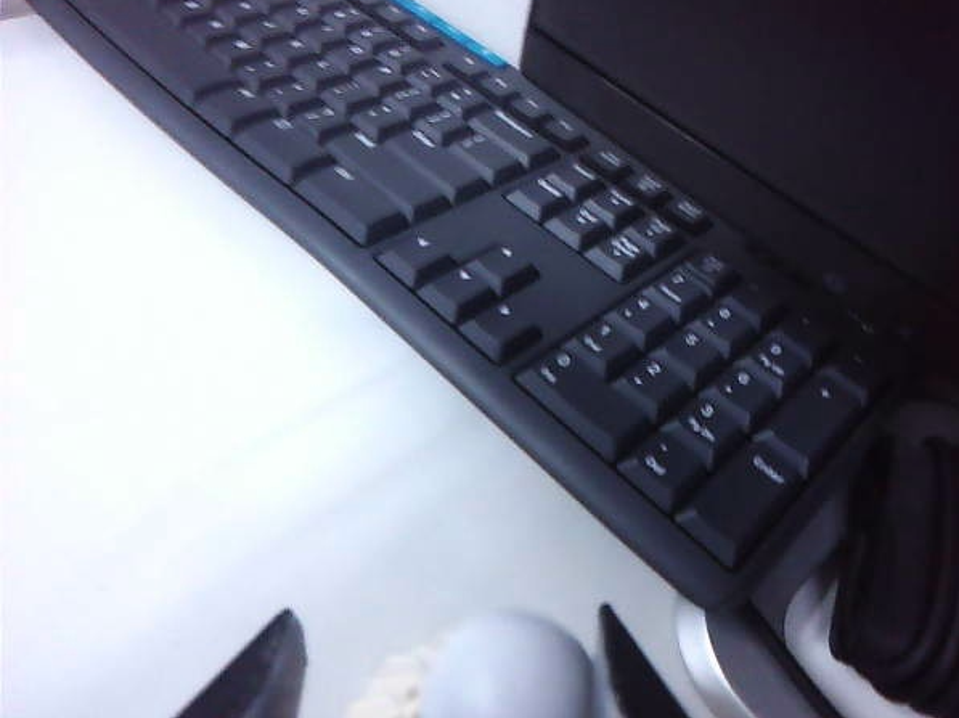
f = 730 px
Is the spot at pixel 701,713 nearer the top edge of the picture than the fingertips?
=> no
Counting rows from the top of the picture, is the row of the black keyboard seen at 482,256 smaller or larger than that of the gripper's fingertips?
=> smaller
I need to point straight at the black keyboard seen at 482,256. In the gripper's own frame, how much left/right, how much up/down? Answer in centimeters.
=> 0.8 left, then 2.1 down
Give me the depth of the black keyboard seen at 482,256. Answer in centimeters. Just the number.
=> 23.8
